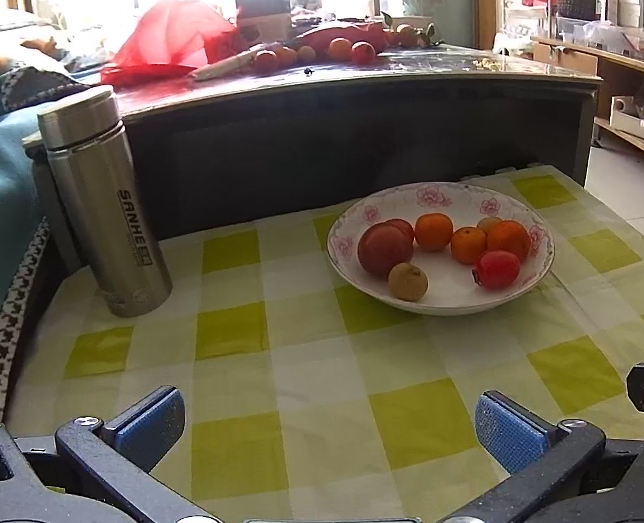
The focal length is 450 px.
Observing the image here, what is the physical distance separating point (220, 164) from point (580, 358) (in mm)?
357

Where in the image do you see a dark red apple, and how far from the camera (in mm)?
(384, 249), 341 mm

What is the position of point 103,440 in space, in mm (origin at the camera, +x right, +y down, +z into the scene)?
(-51, 41, 91)

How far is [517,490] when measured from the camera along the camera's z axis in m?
0.065

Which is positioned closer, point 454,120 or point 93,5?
point 454,120

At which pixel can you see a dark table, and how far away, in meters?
(365,82), 0.406 meters

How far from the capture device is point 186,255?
17.20 inches

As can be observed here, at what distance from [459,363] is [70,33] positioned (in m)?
2.126

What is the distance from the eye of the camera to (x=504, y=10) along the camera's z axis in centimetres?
205.7

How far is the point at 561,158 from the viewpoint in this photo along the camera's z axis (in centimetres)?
50.6

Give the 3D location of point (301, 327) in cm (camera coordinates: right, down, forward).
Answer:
(-1.6, 4.8, 33.3)

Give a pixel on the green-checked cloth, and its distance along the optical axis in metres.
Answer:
(310, 366), 0.300 metres

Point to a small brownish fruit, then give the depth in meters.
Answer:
[408, 281], 0.321 meters

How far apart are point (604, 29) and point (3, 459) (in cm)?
187.4

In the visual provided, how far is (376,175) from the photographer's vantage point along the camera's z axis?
1.541ft

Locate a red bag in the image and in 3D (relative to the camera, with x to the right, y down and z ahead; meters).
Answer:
[171, 36], at (-0.235, -0.354, 0.620)

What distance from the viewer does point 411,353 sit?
299 mm

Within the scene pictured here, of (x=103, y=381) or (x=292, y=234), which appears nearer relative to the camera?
(x=103, y=381)

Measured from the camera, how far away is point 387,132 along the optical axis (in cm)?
44.4

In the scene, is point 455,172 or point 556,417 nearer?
point 556,417

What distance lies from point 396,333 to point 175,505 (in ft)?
0.870

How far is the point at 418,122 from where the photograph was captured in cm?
44.5

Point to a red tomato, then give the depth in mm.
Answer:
(498, 269), 316 mm
